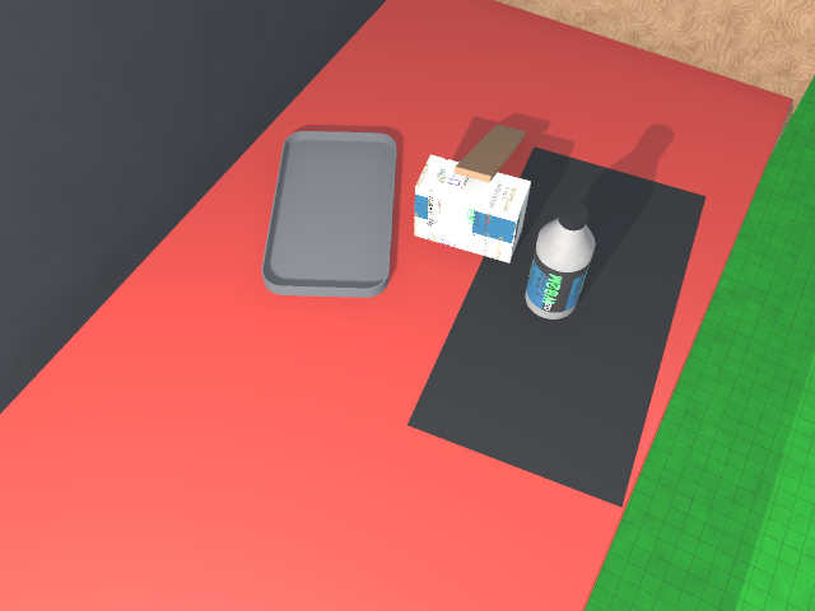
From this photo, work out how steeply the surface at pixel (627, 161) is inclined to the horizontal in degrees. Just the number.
0
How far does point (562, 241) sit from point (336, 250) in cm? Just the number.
30
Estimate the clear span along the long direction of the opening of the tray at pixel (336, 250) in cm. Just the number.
27
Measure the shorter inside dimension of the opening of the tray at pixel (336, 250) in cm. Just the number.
15
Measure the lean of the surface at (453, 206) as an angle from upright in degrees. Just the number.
0
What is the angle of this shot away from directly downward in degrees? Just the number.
34
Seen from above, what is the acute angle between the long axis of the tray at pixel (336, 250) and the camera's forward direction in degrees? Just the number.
2
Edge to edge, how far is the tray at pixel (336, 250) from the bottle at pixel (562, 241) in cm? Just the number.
17
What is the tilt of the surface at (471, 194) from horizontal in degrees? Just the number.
1
